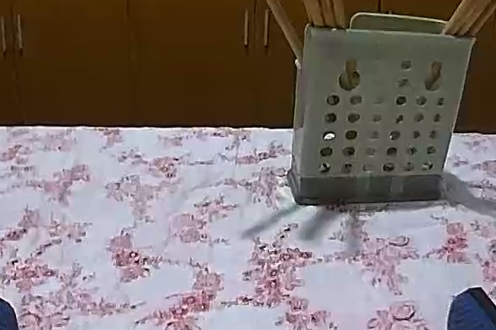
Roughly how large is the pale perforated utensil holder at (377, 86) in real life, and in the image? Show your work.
Real size: about 15.7 cm
Opposite edges: (370, 201), (389, 15)
Apparent size = sqrt((389 - 370)^2 + (201 - 15)^2) = 187 px
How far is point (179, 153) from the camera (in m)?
0.493
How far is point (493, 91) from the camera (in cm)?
162.7
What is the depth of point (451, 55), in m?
0.368
